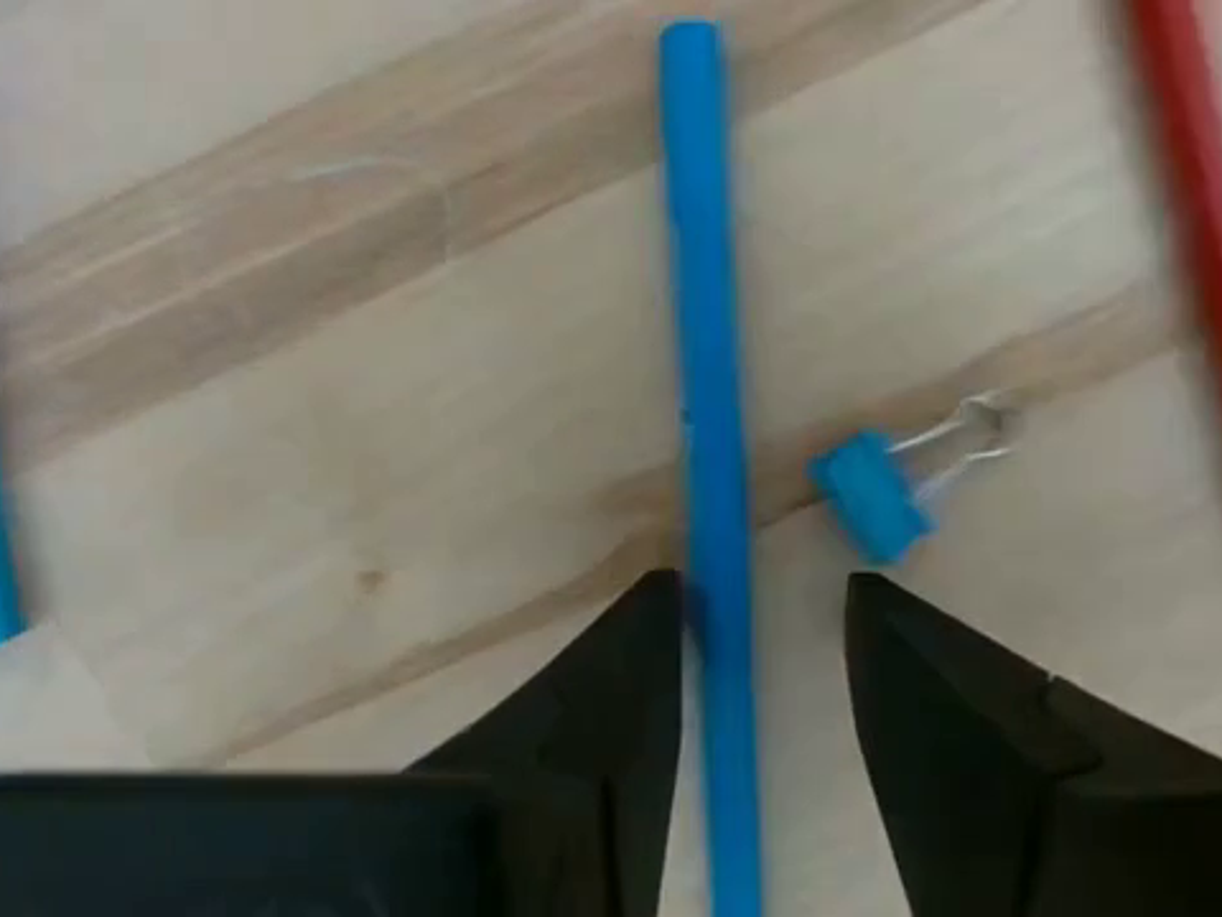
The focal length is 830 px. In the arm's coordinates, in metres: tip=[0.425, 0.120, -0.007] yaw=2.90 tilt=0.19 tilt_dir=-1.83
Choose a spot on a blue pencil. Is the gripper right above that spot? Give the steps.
Blue pencil: at (688, 49)
Spot straight below the gripper: (759, 602)
Gap right in the image ~ -0.009 m
Gap up in the image ~ 0.067 m
Image right, in the arm's axes = (cos(yaw), sin(yaw)) = (cos(2.90), sin(2.90)) = (-0.971, 0.239)
Image up, in the arm's axes = (-sin(yaw), cos(yaw)) = (-0.239, -0.971)
Move = gap right * image right + gap up * image up = -0.009 * (-0.971, 0.239) + 0.067 * (-0.239, -0.971) = (-0.007, -0.067) m
New position = tip + move = (0.425, 0.120) + (-0.007, -0.067) = (0.418, 0.053) m
Length of the move = sqrt((-0.007)**2 + (-0.067)**2) = 0.067 m
Lined up (within 0.02 m)? 0.067 >= 0.02, so no
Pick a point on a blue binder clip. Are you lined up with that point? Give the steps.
Blue binder clip: at (864, 482)
Spot straight below the gripper: (759, 602)
Gap right in the image ~ 0.012 m
Gap up in the image ~ 0.018 m
Image right, in the arm's axes = (cos(yaw), sin(yaw)) = (cos(2.90), sin(2.90)) = (-0.971, 0.239)
Image up, in the arm's axes = (-sin(yaw), cos(yaw)) = (-0.239, -0.971)
Move = gap right * image right + gap up * image up = 0.012 * (-0.971, 0.239) + 0.018 * (-0.239, -0.971) = (-0.016, -0.015) m
New position = tip + move = (0.425, 0.120) + (-0.016, -0.015) = (0.409, 0.105) m
Length of the move = sqrt((-0.016)**2 + (-0.015)**2) = 0.022 m
Lined up (within 0.02 m)? 0.022 >= 0.02, so no
